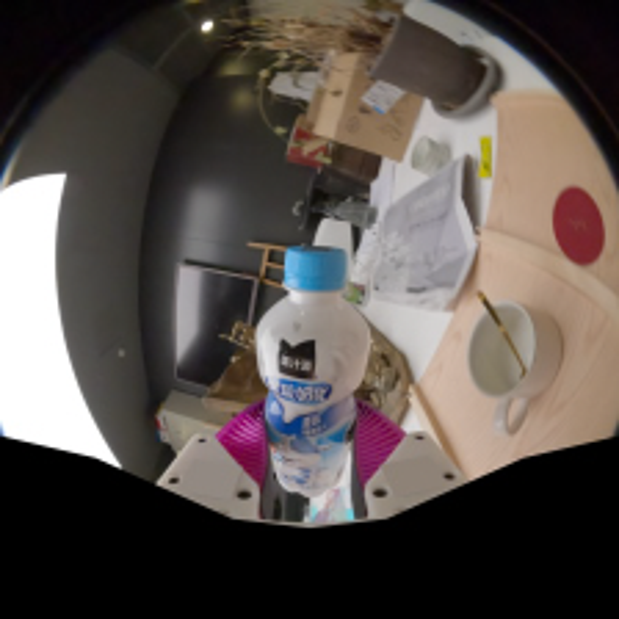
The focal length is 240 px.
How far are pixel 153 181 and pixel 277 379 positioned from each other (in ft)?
9.554

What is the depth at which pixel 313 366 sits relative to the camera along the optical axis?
92 millimetres

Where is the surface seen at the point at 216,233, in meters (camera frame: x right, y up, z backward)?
(-0.940, 0.746, -2.206)

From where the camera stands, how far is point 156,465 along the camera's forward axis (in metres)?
2.750

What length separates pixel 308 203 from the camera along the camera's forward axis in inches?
69.58

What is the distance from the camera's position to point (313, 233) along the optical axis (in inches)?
88.52

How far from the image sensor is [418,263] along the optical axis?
1.441 feet

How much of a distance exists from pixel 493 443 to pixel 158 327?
3.126 meters

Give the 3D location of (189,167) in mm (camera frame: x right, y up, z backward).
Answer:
(-1259, 1458, -1939)

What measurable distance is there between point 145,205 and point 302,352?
2.931m

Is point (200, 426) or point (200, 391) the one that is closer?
point (200, 426)

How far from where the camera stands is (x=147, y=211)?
2.061m

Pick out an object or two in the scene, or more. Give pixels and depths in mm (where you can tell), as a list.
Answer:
- crumpled white bag (421, 227): 436 mm
- clear plastic water bottle (310, 374)
- round light wooden tray (543, 310)
- pink box (573, 200)
- white cup (501, 344): 195 mm
- white table (415, 355): 406 mm

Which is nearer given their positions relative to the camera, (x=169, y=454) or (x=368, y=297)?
(x=368, y=297)

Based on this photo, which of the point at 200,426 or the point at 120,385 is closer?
the point at 120,385

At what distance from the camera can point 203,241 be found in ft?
7.301

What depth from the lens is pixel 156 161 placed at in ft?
6.121

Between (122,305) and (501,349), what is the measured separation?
293.0 centimetres
